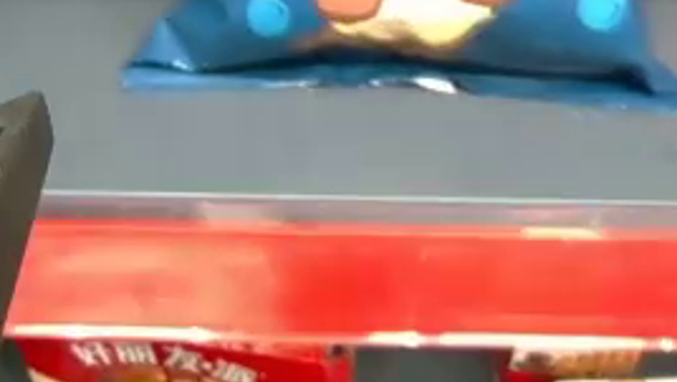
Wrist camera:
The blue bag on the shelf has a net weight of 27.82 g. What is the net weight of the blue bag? 27.82 g
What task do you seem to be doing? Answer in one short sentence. I seem to be picking or placing packaged goods on a store shelf.
Tell me the distance from the viewpoint to the red-edged shelf at (269,271). I'd say 26.7cm.
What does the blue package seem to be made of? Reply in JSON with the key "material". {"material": "plastic film"}
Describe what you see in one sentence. A blurry close-up shows a blue bag lying on a grey shelf with a red front edge, with red packaging bearing white Chinese characters partly visible below.
